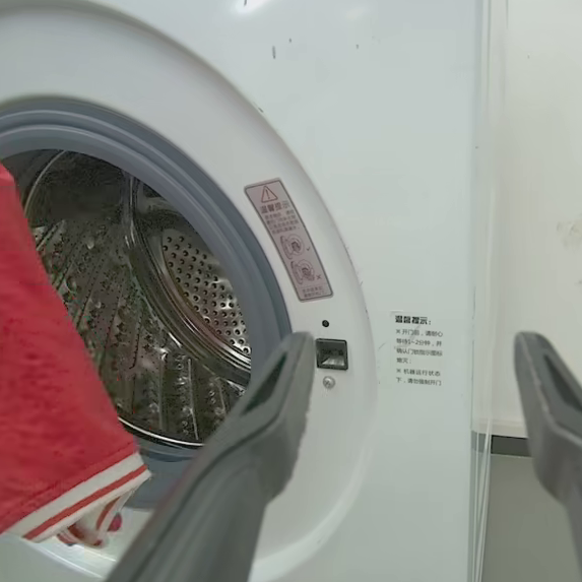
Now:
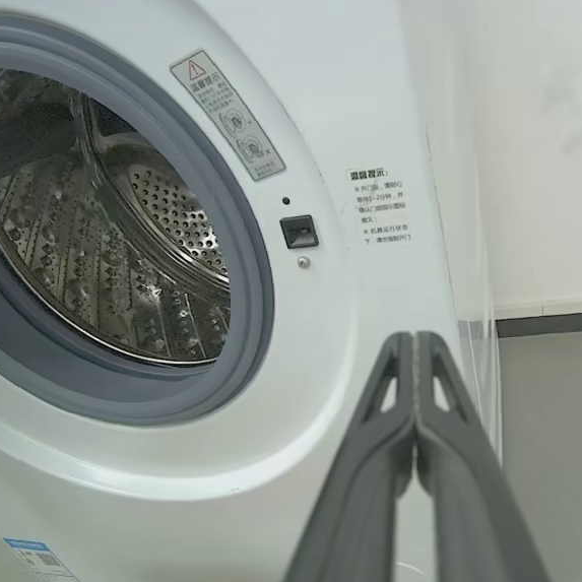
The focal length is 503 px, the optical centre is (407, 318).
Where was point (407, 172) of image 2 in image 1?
[450, 325]
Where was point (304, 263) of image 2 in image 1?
[329, 383]
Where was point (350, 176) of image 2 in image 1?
[395, 318]
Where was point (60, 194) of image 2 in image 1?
[92, 245]
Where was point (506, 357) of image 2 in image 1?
[495, 477]
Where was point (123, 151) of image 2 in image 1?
[162, 215]
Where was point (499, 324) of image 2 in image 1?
[494, 440]
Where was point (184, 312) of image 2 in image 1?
[184, 378]
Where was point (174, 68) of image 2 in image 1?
[248, 189]
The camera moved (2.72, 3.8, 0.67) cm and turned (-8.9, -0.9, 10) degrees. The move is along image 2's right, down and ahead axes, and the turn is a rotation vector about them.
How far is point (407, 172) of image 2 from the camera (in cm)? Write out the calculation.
Match in image 1: (450, 325)
Lens distortion: small
Without the rotation = (450, 325) rotated by (8.9, 0.9, -10) degrees = (452, 238)
Disparity in y = 238 - 172 = 66 px
Pixels from centre = 238 - 318 = -80 px
Depth = (focal length × move down - pixels from centre × move ahead) / disparity = (503 × 3.8 - (-80) × 0.67) / 66 = (1911.4 - (-53.6)) / 66 = 1965 / 66 = 29.8 cm
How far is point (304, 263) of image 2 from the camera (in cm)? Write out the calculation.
Match in image 1: (329, 383)
Lens distortion: small
Without the rotation = (329, 383) rotated by (8.9, 0.9, -10) degrees = (343, 317)
Disparity in y = 317 - 263 = 54 px
Pixels from centre = 317 - 318 = -1 px
Depth = (focal length × move down - pixels from centre × move ahead) / disparity = (503 × 3.8 - (-1) × 0.67) / 54 = (1911.4 - (-0.67)) / 54 = 1912.07 / 54 = 35.4 cm
